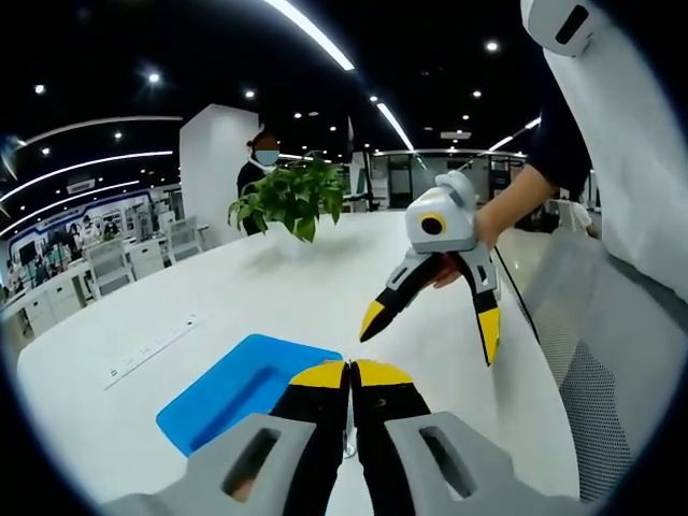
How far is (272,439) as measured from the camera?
0.159 feet

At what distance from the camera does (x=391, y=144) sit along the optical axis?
5.462 m

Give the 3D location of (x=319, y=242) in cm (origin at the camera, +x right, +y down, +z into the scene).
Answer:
(-11.9, -6.9, 93.0)

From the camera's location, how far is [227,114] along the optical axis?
260.7cm

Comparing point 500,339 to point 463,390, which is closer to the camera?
point 463,390

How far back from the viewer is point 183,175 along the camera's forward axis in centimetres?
283.7

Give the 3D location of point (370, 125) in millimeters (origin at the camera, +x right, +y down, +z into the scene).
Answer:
(498, -3092, 4582)

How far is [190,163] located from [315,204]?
3418mm

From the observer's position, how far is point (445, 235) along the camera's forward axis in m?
0.222

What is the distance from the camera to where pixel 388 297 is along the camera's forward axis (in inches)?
9.98

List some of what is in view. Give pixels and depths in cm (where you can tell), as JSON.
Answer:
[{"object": "power strip", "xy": [152, 348]}, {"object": "potted plant", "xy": [291, 198], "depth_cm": 63.6}]

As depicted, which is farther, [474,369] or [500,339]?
[500,339]

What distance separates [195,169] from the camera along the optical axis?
8.859 ft

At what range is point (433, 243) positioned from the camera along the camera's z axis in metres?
0.239

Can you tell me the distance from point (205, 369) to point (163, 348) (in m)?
0.121

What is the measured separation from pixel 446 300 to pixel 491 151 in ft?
21.380

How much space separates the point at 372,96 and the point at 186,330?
428.4 cm
